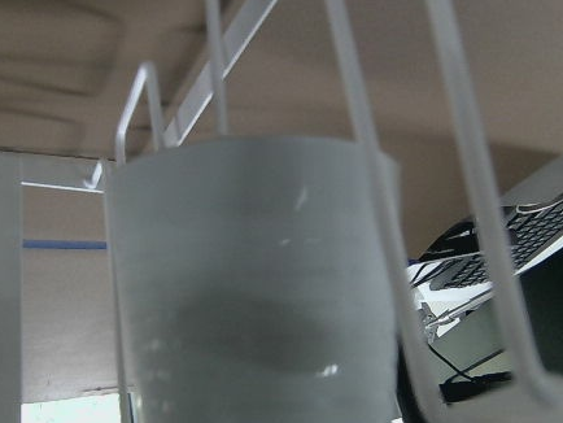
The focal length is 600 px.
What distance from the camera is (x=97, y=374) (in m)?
0.61

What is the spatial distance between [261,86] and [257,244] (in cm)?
14.6

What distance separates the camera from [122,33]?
214 millimetres

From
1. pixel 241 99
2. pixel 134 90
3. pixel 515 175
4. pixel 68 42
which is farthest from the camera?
pixel 515 175

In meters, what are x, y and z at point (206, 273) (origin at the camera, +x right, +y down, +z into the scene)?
(-0.016, 0.013, 0.127)

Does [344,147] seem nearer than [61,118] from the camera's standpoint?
Yes

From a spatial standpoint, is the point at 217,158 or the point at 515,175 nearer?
the point at 217,158

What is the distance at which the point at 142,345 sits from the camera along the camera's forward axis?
13.6cm

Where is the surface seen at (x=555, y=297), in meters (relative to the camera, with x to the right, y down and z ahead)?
(0.221, 0.070, 0.487)

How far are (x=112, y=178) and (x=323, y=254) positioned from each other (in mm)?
58

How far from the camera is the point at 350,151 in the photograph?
0.447 ft

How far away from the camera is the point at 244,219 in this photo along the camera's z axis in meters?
0.13

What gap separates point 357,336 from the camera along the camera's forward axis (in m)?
0.13

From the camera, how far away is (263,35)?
0.23 meters

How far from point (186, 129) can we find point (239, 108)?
25 millimetres

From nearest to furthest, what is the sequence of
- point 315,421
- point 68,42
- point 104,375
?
point 315,421 < point 68,42 < point 104,375

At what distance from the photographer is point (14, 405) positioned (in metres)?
0.20

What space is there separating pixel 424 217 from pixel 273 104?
20.2 centimetres

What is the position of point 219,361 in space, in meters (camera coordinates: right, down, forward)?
(-0.013, 0.031, 0.122)

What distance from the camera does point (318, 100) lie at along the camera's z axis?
0.28m

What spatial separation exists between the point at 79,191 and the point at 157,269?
0.593ft

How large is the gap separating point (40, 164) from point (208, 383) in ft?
0.58
